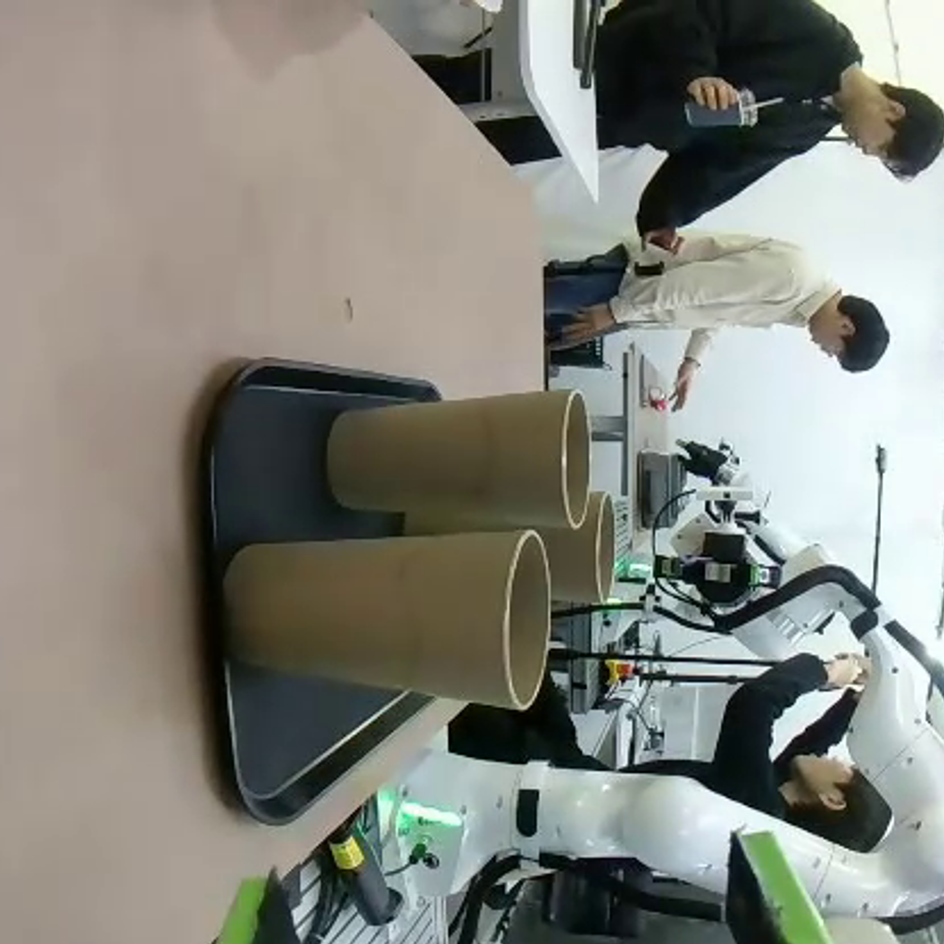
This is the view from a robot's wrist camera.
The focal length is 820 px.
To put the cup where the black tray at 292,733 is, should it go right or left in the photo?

left

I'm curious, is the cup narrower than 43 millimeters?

No

